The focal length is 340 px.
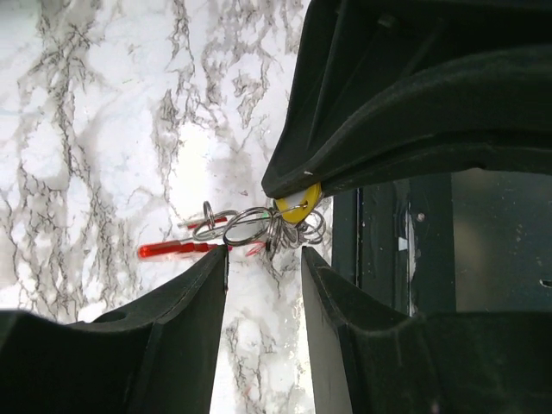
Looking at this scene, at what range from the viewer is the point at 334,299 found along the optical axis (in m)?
0.087

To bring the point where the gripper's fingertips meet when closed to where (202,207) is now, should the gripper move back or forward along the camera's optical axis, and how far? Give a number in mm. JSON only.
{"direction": "forward", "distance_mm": 239}

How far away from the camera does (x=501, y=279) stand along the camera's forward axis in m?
0.433

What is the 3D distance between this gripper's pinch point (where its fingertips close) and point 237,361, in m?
0.269

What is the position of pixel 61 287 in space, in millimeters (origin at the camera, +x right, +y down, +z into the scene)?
(-230, 81, 354)

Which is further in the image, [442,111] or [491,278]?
[491,278]

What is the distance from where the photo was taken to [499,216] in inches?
17.52

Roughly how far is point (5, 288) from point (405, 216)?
0.456 metres

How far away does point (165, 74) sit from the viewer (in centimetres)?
40.4

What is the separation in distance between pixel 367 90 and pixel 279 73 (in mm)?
355

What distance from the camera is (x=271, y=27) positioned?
0.434 meters

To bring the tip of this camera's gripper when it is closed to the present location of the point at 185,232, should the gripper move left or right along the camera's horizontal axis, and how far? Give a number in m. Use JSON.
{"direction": "left", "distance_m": 0.099}

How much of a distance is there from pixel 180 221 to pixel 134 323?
1.072 ft

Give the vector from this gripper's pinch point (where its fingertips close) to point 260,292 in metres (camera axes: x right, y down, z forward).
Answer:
(-0.014, 0.074, 0.236)

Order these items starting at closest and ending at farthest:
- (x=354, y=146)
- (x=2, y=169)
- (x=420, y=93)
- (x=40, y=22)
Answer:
(x=420, y=93) → (x=354, y=146) → (x=2, y=169) → (x=40, y=22)

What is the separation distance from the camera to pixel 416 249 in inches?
16.52

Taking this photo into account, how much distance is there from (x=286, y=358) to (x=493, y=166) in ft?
1.131

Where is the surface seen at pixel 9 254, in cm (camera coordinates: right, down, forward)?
(-28.3, 4.6, 35.1)

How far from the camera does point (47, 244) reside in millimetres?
358

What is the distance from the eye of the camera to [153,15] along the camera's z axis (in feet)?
1.351

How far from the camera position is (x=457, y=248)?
429 millimetres

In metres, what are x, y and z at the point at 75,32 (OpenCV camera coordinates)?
(-0.240, -0.211, 0.395)

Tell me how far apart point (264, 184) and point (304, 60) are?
51 mm

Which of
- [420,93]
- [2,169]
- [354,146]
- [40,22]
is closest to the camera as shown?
[420,93]

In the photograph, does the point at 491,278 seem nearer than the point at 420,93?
No

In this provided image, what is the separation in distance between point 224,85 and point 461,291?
1.282 ft

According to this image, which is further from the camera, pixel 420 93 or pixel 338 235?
pixel 338 235
